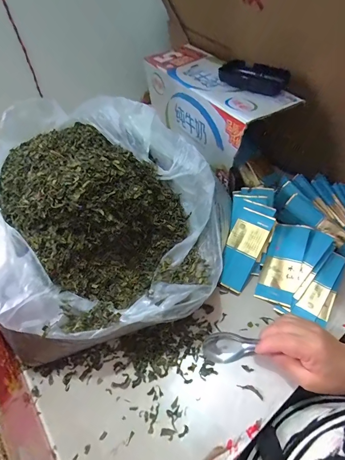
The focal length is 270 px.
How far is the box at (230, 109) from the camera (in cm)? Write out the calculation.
Endpoints: (145, 58), (240, 144)
Real size ≈ 26.0 cm
Apparent size = sqrt((240 - 145)^2 + (144 - 58)^2) = 128 px
Distance from the camera = focal length * real size / apparent size = 270 * 26.0 / 128 = 54.8 cm
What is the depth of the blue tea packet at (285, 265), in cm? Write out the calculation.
Endpoints: (293, 225), (272, 302)
Real size ≈ 12.8 cm
Apparent size = sqrt((293 - 272)^2 + (302 - 225)^2) = 80 px
Distance from the camera = focal length * real size / apparent size = 270 * 12.8 / 80 = 43.2 cm
